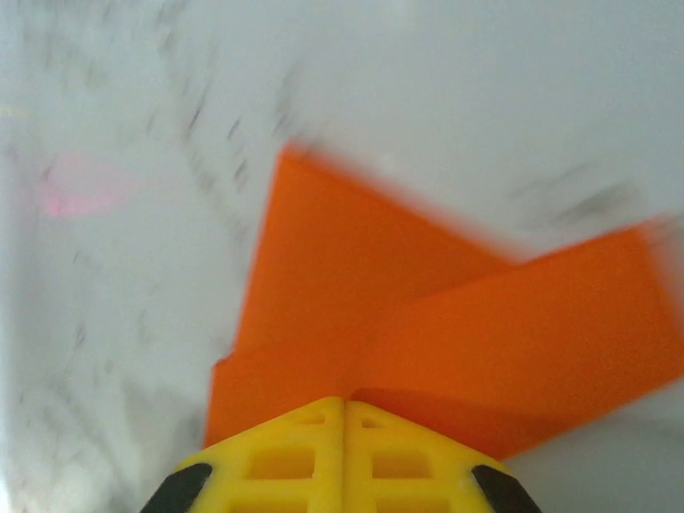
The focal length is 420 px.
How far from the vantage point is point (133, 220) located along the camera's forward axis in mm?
141

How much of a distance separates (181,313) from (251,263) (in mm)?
40

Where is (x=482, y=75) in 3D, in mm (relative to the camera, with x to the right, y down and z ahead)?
(23, -30, 67)

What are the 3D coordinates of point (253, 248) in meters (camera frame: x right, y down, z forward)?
(-0.022, -0.003, 0.106)

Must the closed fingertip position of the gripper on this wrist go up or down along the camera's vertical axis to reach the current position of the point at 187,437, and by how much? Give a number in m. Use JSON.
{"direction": "down", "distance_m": 0.024}

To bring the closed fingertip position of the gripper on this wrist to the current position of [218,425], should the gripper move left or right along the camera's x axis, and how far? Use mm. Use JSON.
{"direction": "left", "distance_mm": 37}

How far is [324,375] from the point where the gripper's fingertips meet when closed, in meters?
0.011

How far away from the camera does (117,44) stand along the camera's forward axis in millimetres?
130

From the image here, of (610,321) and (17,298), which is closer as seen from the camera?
(610,321)

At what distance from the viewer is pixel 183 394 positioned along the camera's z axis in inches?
5.45

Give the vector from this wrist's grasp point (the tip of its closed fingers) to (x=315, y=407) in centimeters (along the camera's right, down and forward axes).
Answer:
(-0.6, -0.6, -0.9)

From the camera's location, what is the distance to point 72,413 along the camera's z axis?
0.205m

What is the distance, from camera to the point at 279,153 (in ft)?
0.316

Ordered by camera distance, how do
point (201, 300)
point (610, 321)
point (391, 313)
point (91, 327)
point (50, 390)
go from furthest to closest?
1. point (50, 390)
2. point (91, 327)
3. point (201, 300)
4. point (391, 313)
5. point (610, 321)

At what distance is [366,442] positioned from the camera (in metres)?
0.071

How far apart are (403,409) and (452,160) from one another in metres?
0.048

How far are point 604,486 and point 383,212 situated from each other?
58 millimetres

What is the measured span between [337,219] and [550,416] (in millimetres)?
52

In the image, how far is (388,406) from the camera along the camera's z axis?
0.277ft

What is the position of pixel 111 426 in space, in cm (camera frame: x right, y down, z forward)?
(-9.9, 7.2, 17.9)

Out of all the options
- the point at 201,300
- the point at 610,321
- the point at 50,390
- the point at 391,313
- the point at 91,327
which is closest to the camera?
the point at 610,321

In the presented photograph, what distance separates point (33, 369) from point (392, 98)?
0.835 ft

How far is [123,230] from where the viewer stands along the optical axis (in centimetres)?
14.6

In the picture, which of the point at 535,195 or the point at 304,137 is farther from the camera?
the point at 304,137

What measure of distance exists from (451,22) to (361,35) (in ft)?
0.059

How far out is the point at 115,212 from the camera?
0.147 m

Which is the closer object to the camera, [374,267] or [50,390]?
[374,267]
